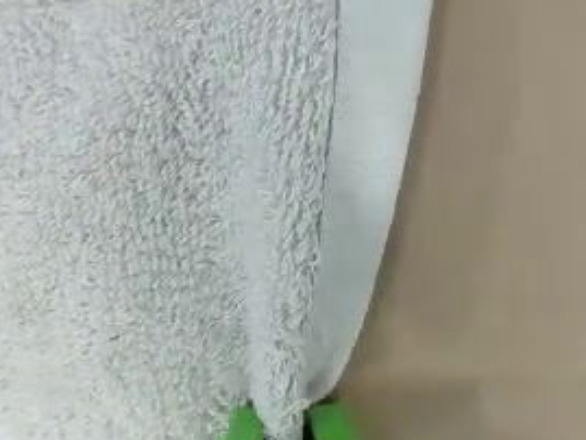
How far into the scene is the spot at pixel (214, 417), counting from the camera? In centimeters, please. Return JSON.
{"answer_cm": 14.6}
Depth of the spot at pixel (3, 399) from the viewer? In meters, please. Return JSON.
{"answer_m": 0.148}
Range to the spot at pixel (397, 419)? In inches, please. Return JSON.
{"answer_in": 5.8}
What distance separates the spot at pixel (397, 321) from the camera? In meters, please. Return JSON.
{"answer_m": 0.143}
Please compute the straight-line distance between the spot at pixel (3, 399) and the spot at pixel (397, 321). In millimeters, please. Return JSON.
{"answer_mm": 79}
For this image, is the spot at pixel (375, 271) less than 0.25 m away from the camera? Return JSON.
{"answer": true}
